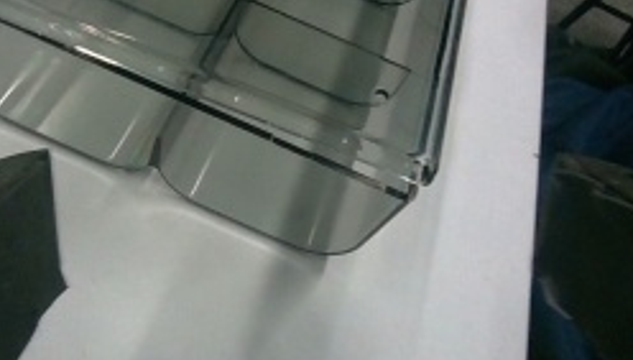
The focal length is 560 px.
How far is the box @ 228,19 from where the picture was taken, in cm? It's about 17.1 centimeters away.
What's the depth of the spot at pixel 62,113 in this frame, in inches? That's 5.5 inches.
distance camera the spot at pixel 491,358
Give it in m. About 0.169 meters.
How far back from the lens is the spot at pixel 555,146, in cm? Depth: 27.8 centimeters.
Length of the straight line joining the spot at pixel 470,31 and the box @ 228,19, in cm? Just about 12.0 centimeters.
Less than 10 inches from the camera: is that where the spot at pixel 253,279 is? yes
